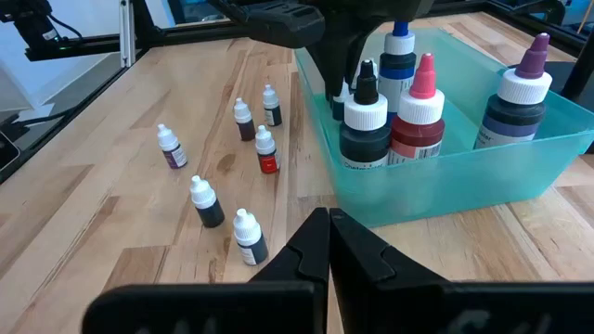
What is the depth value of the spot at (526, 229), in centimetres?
21.7 centimetres
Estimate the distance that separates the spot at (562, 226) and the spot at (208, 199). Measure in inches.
10.3 inches
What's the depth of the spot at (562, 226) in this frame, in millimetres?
216 millimetres
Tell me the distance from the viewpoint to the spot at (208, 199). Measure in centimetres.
23.2 centimetres
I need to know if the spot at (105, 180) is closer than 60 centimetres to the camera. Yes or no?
Yes
